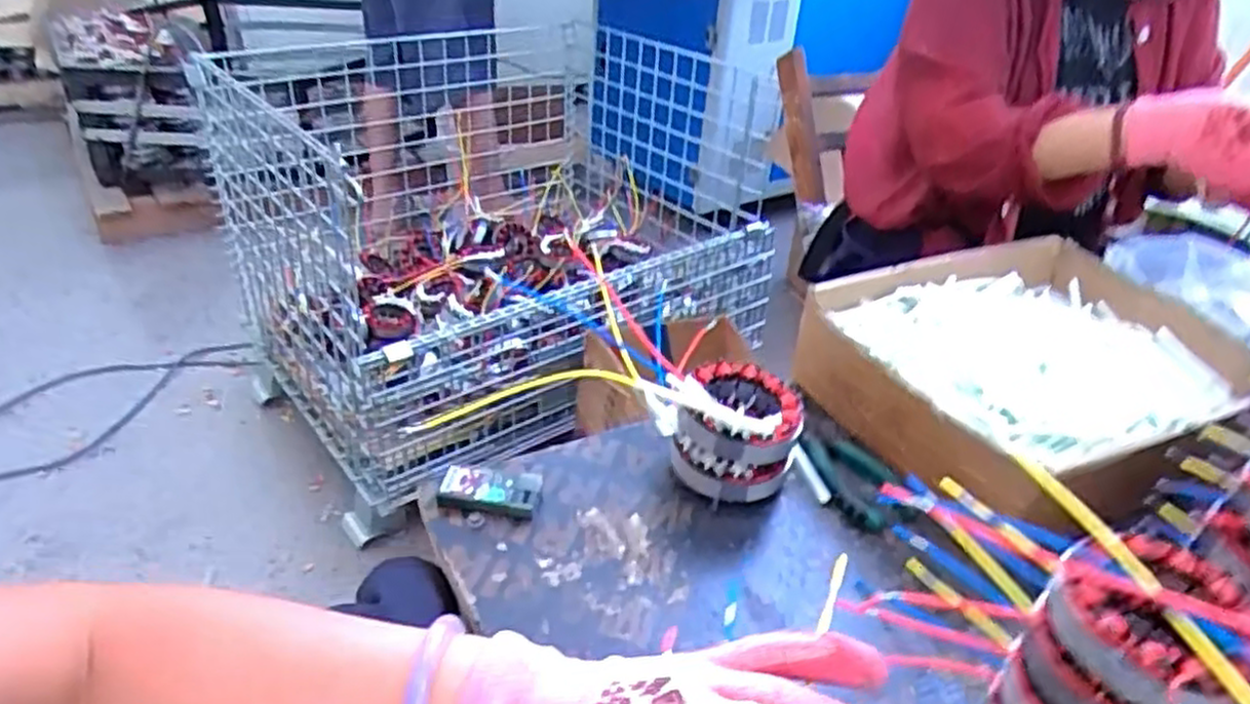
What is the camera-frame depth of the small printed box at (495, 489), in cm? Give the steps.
Edges: (439, 484), (539, 498)
Physical size across the line of sight ~ 7.0 cm
Size in pixels = sqrt((539 - 439)**2 + (498 - 484)**2) = 101 px
Focal length ~ 800 px
Depth = focal length * physical size / size in pixels = 800 * 7.0 / 101 = 55.4 cm
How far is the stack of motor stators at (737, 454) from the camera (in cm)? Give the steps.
Edges: (738, 362), (738, 504)
Physical size across the line of sight ~ 10.2 cm
Size in pixels = 504 - 362 = 142 px
Depth = focal length * physical size / size in pixels = 800 * 10.2 / 142 = 57.5 cm
